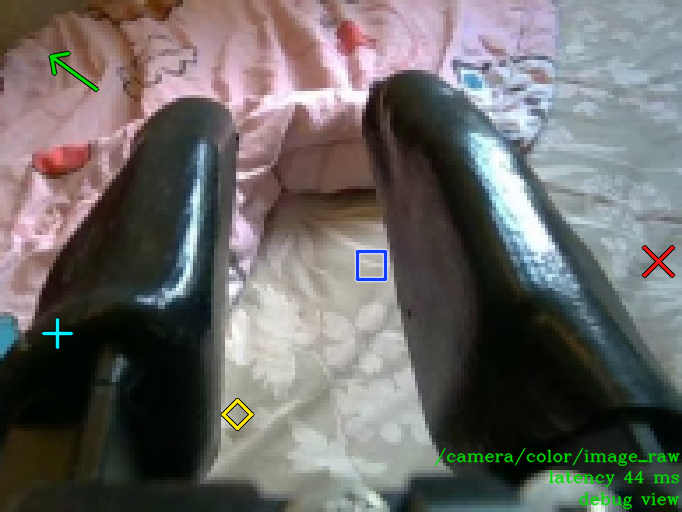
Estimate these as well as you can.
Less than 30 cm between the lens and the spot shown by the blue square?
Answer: no
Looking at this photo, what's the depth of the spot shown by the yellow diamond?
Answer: 46.0 cm
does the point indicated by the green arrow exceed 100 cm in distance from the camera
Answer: no
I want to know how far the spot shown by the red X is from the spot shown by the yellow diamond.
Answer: 39.3 cm
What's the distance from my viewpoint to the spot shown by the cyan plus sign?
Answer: 6.9 cm
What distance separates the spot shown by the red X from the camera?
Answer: 57.5 cm
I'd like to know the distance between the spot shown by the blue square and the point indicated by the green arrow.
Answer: 52.8 cm
